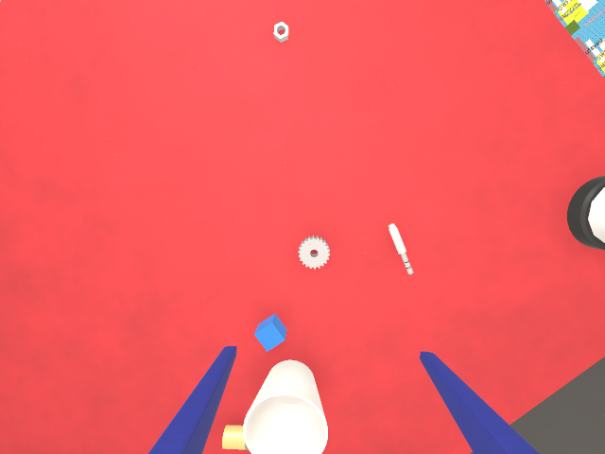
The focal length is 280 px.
Which of the battery or the plug is nearest the gripper's fingertips? Tell me briefly. Closer one's the plug.
What direction, left or right, puts the gripper in line with the cup? Tell me briefly. My answer: left.
Compute the lateral displacement of the block from the center of the fingertips. Roughly is fine. Tell me briefly. 51 mm left.
Would the gripper still be short of the cup after advancing 500 mm in the direction it points? (Y/N) N
Should the end effector go left or right so it's aligned with the nut? Tell me briefly. Left, judging by the image.
Horizontal and vertical move so the jaws point at pixel column 409, row 68? Roughly is fine. Tell me briefly. Needs 114 mm right and 206 mm up to point at pixel column 409, row 68.
In the approach direction, what's the distance between the fingertips and the nut? Roughly is fine. Tell me briefly. About 246 mm, forward only.
